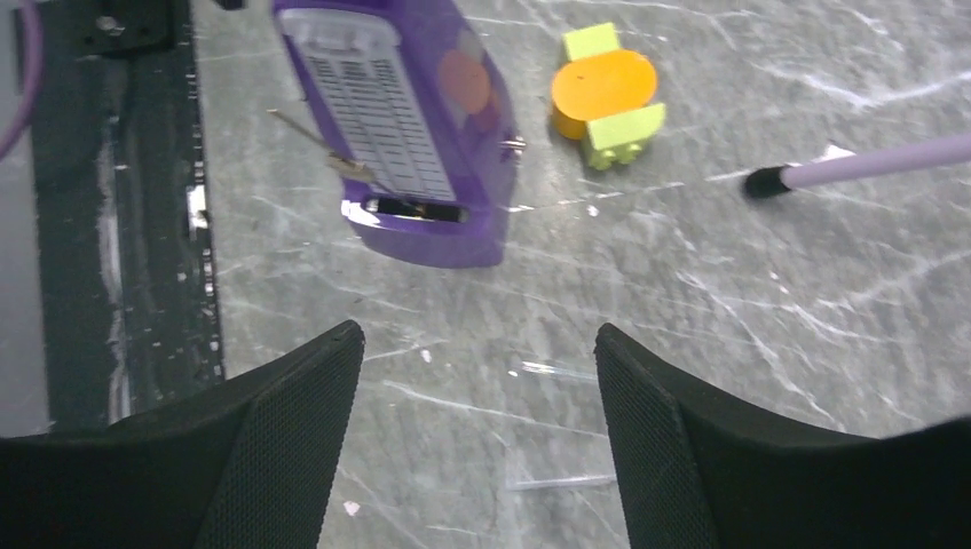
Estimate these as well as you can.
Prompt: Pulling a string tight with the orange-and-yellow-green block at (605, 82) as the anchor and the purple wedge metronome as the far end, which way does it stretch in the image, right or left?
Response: Left

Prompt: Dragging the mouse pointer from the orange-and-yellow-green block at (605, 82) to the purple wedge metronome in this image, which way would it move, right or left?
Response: Left

